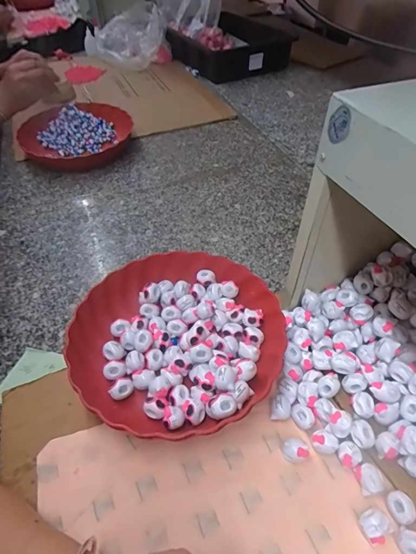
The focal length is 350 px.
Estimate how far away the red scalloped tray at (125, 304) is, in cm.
42.1
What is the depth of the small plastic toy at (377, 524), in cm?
30.2
